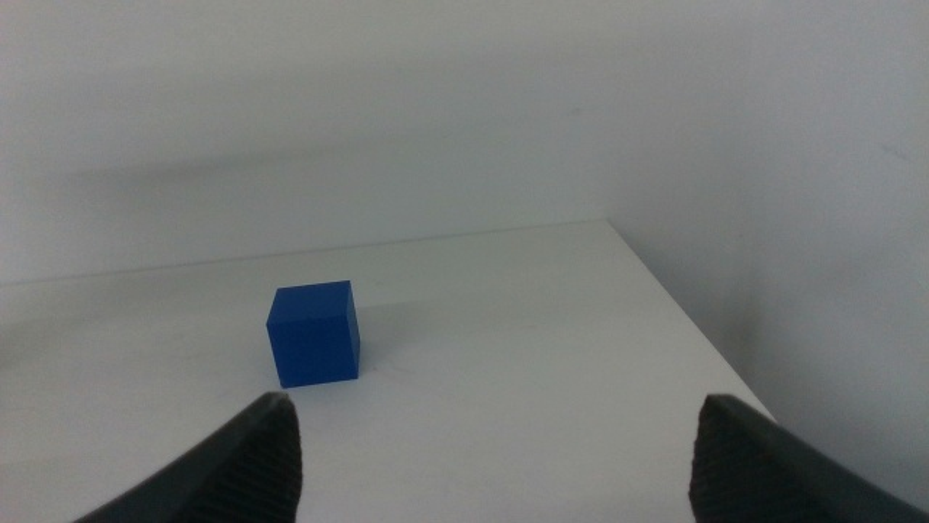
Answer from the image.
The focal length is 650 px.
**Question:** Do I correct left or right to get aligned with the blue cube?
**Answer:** Left

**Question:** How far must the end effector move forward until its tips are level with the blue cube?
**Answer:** Approximately 28.8 centimeters

